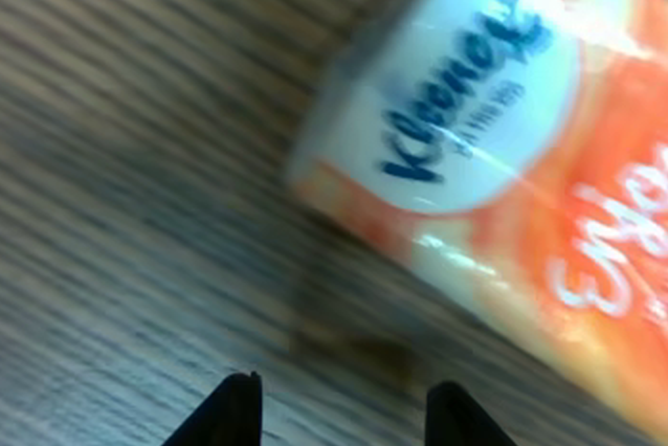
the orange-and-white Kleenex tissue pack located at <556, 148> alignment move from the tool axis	Right: 2.8 centimeters, then up: 4.2 centimeters
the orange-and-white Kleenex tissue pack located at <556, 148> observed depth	8.0 centimeters
